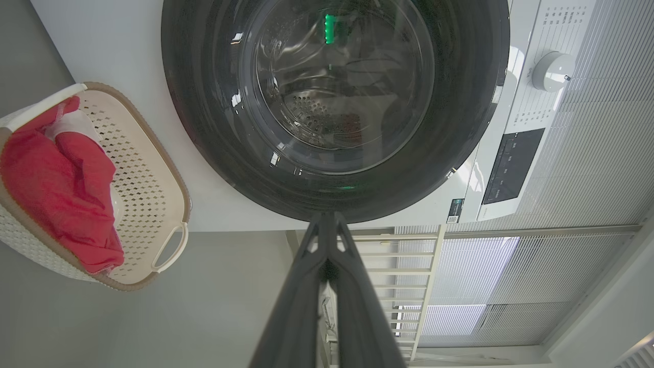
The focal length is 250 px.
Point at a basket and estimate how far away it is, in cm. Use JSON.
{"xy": [143, 154], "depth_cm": 45.1}
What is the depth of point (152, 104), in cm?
43.7
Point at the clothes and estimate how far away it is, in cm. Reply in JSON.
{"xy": [51, 189], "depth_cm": 32.6}
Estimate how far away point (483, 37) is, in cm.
31.6
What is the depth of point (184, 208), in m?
0.525
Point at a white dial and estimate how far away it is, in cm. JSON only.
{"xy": [555, 71], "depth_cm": 35.7}
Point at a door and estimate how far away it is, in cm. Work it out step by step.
Pixel: (204, 128)
Opposite edges: (177, 111), (491, 111)
Apparent span = 491 - 177 = 314 px
Actual span: about 47.9 cm
Distance from the camera = focal length * actual span / apparent span = 250 * 47.9 / 314 = 38.1 cm
